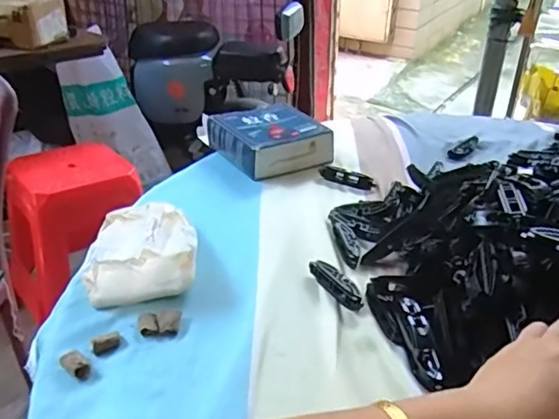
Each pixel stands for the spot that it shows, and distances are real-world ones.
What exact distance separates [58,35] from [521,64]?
1937 mm

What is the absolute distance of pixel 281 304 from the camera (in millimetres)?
550

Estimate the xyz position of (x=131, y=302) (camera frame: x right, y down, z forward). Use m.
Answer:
(-0.141, 0.089, 0.546)

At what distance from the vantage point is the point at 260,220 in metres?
0.698

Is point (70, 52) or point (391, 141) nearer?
point (391, 141)

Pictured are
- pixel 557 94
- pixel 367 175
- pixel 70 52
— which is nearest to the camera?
pixel 367 175

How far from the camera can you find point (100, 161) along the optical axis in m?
1.639

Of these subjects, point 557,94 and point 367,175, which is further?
point 557,94

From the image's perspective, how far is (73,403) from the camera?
0.451 meters

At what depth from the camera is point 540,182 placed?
55.7 cm

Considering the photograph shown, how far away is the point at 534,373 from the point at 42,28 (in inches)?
71.06

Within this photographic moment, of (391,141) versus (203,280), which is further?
(391,141)

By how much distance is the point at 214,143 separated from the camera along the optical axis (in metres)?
0.884

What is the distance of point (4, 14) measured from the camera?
1718 millimetres

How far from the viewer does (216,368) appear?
1.568ft

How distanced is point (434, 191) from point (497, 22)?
209.9cm

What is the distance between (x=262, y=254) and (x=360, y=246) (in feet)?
0.367

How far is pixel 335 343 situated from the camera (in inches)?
20.12

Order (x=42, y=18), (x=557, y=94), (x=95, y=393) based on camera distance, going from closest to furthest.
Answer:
(x=95, y=393)
(x=42, y=18)
(x=557, y=94)

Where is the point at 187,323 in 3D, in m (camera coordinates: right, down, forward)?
(-0.085, 0.106, 0.527)

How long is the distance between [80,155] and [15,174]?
0.186 metres

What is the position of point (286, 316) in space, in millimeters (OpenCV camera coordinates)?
(7, 102, 536)

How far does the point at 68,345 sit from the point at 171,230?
0.167 meters
